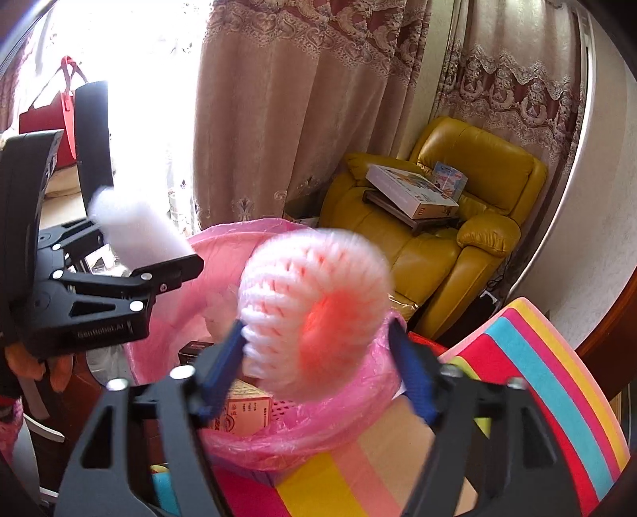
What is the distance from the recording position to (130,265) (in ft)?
0.368

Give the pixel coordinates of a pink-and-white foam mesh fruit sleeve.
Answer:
(314, 313)

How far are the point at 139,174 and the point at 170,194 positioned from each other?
0.592 ft

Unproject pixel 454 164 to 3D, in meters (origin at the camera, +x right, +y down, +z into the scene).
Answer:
(0.791, -0.567, 1.189)

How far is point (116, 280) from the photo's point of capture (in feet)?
0.341

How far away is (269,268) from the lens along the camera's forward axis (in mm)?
101

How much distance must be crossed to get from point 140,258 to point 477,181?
1.471 metres

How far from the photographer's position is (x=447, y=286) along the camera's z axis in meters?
0.795

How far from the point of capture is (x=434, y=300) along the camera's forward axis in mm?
846

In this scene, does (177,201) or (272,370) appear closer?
(272,370)

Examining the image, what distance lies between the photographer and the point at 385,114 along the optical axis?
1.185m

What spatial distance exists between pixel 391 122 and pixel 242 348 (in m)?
1.480

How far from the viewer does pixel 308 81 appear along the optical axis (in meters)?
0.802

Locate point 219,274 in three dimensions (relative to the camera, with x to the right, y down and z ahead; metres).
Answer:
(-0.119, 0.015, 0.276)

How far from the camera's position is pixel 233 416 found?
0.456ft

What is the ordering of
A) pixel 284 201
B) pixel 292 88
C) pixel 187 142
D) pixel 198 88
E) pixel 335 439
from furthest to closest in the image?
pixel 284 201
pixel 292 88
pixel 187 142
pixel 198 88
pixel 335 439

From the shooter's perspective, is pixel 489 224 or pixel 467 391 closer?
pixel 467 391

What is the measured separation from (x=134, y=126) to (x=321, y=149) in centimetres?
89.8
